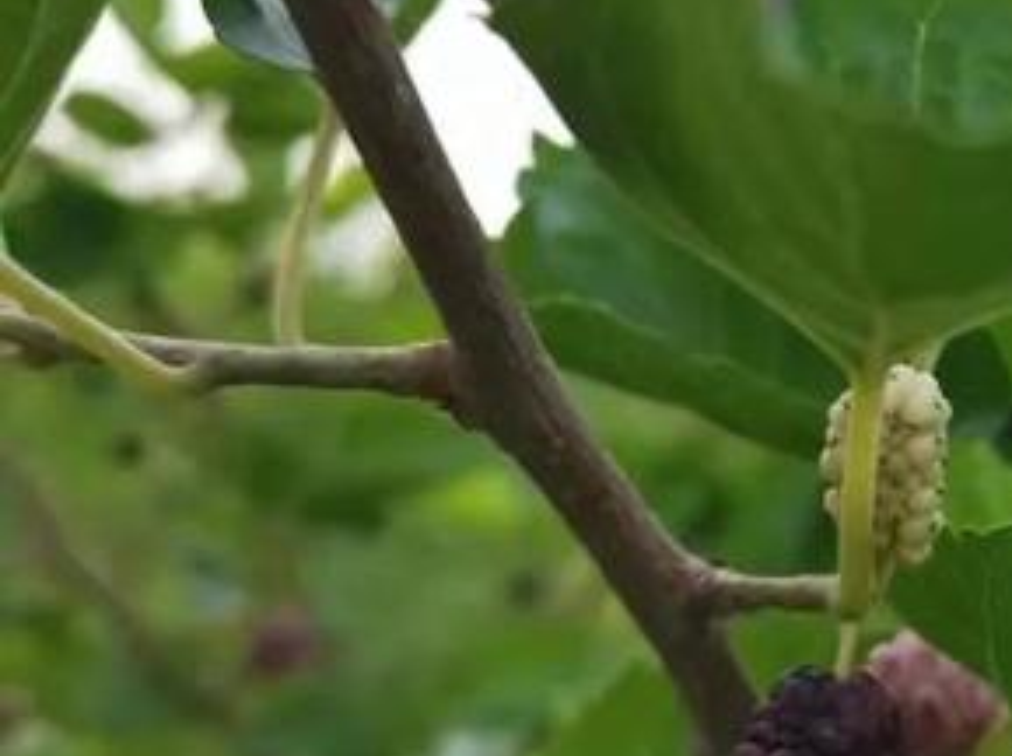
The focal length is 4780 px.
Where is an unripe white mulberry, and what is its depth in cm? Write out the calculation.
Position in the image: (898, 467)
Edges: (894, 568), (901, 365)
Apparent size = √((901 − 894)² + (568 − 365)²) = 203 px
Physical size ≈ 1.2 cm
Depth = focal length × physical size ÷ apparent size = 4780 × 1.2 ÷ 203 = 28.3 cm
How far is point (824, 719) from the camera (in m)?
0.285
